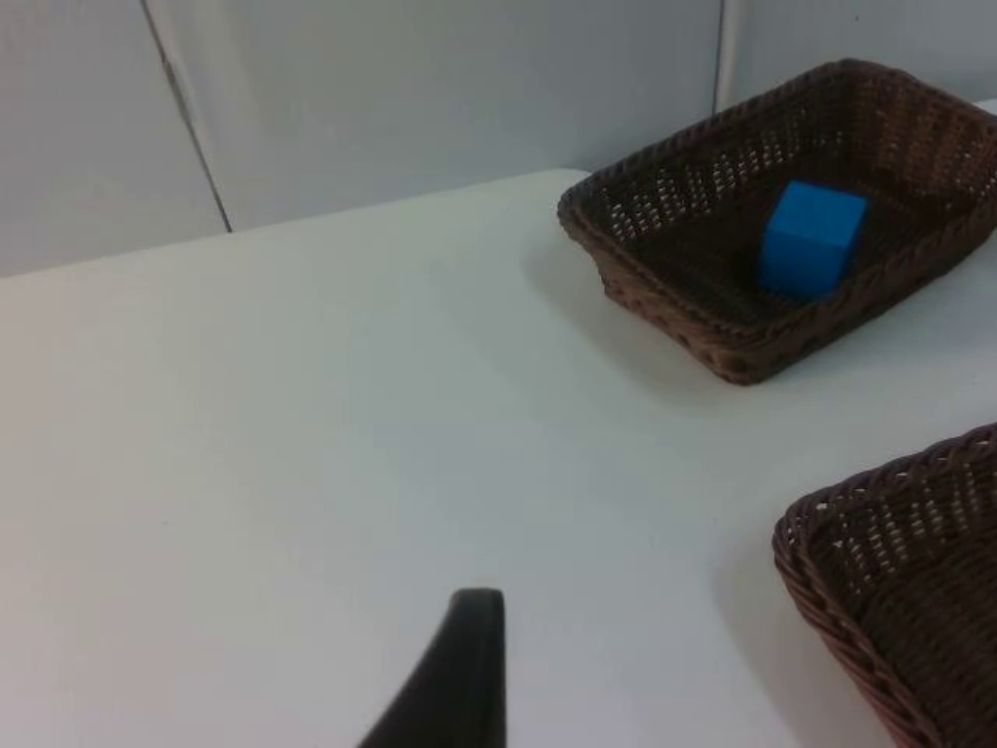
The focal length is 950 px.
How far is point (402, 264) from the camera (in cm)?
71.2
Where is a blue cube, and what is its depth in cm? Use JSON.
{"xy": [812, 232], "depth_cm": 58.5}
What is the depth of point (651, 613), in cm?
49.4
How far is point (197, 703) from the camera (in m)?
0.481
